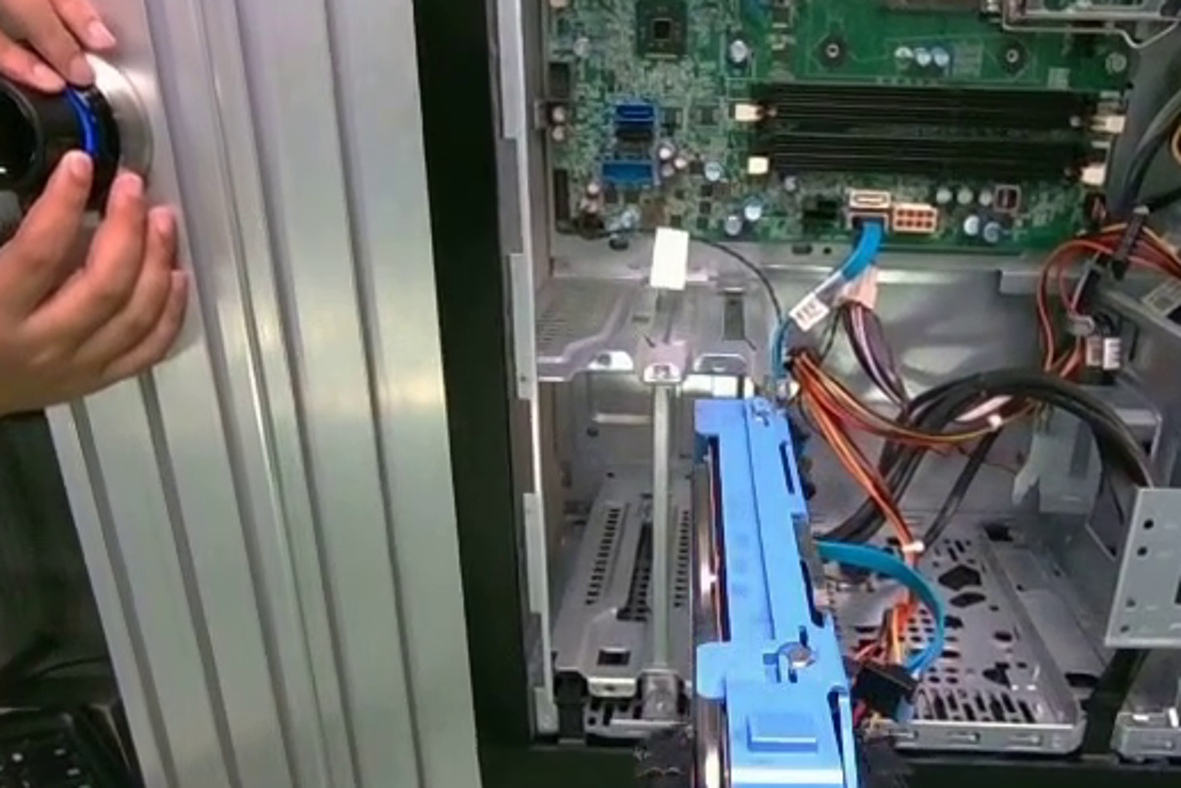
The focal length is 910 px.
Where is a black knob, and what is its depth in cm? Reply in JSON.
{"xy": [28, 126], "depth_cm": 37.0}
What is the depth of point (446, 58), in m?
0.235
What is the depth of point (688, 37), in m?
0.376
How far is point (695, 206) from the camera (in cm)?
40.1
